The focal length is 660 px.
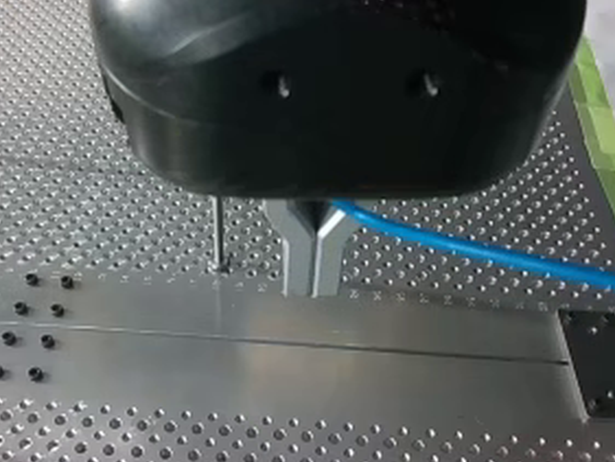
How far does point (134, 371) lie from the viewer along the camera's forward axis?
0.509 metres

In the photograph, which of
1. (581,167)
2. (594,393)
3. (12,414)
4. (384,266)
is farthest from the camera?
(581,167)

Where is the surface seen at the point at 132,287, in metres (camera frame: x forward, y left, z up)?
(0.564, 0.151, -0.049)

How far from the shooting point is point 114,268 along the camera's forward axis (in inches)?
22.71

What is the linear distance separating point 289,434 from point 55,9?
65.5 cm

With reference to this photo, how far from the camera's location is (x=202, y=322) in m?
0.546

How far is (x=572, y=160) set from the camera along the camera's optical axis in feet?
2.373

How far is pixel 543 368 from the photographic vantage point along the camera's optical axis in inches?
21.40

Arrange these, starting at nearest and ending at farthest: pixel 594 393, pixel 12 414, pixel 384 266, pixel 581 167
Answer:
pixel 12 414 < pixel 594 393 < pixel 384 266 < pixel 581 167

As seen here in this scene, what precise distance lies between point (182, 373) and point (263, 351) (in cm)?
6.7

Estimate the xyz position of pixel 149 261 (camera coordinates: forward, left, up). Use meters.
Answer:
(0.586, 0.141, -0.027)

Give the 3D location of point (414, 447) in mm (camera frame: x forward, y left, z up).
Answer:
(490, -78, -158)

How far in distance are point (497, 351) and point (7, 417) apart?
385 mm

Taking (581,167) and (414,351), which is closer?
(414,351)

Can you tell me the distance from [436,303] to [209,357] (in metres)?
0.201

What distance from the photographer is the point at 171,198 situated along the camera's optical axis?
2.104 ft

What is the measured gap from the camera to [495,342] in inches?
21.95

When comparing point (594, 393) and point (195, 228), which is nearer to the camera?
point (594, 393)

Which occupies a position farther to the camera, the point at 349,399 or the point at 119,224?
the point at 119,224

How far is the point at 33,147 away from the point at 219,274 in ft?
0.846

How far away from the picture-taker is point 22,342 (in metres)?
0.516

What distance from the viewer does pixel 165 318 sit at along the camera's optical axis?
21.49 inches

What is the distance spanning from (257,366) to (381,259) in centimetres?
16.0
